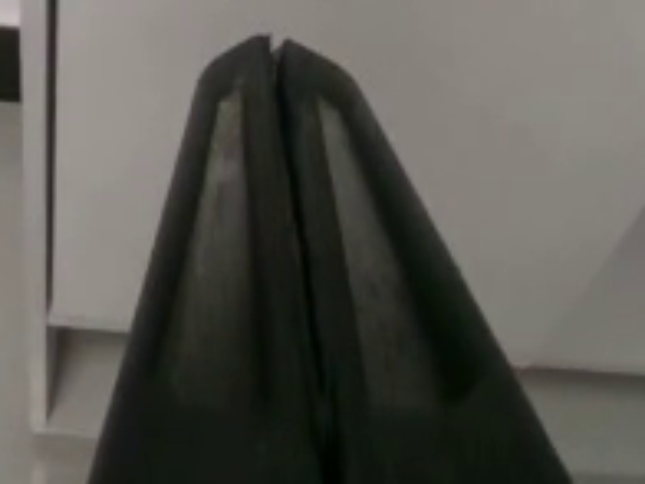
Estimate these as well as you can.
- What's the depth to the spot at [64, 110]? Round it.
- 13 in
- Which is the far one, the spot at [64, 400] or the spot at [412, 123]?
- the spot at [64, 400]
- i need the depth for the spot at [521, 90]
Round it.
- 13 in
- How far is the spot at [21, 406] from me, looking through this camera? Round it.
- 22 in
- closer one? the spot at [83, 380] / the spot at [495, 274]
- the spot at [495, 274]
